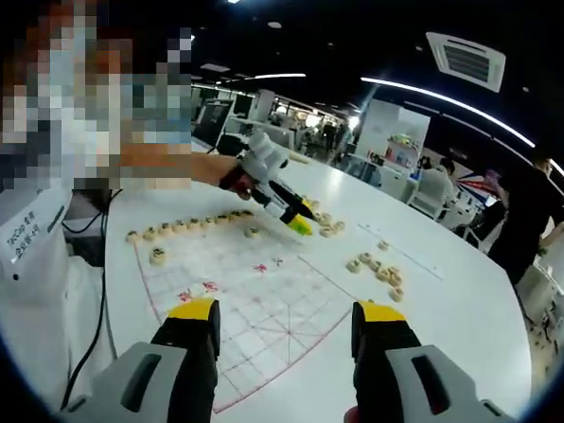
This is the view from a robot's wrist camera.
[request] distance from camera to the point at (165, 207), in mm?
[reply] Its depth is about 377 millimetres.
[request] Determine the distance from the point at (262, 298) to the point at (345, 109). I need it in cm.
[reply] 542 centimetres
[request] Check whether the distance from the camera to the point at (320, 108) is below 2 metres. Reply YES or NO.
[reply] NO
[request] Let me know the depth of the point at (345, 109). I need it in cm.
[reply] It's roughly 457 centimetres from the lens.
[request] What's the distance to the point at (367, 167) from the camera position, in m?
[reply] Maybe 3.53 metres.
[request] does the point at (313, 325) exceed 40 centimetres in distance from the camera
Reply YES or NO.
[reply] NO
